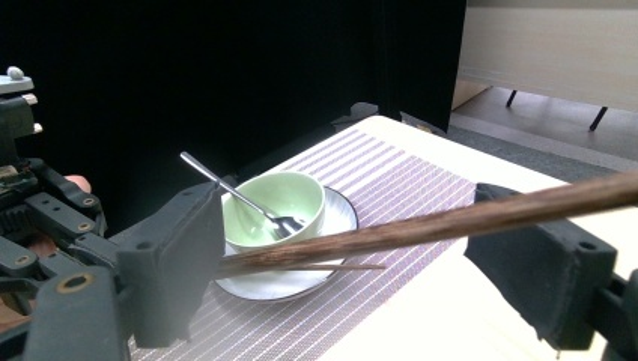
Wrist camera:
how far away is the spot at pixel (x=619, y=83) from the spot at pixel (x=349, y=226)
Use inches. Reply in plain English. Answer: As the crow flies, the spot at pixel (x=349, y=226) to the spot at pixel (x=619, y=83) is 54.1 in.
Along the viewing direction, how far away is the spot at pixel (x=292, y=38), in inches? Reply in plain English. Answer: The spot at pixel (x=292, y=38) has a depth from the camera of 56.8 in.
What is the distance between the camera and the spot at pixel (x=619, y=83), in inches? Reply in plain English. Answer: Seen from the camera, the spot at pixel (x=619, y=83) lies at a depth of 46.1 in.
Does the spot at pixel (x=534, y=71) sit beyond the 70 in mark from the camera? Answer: No
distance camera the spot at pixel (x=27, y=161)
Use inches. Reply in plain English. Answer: The image puts the spot at pixel (x=27, y=161) at a depth of 7.2 in.
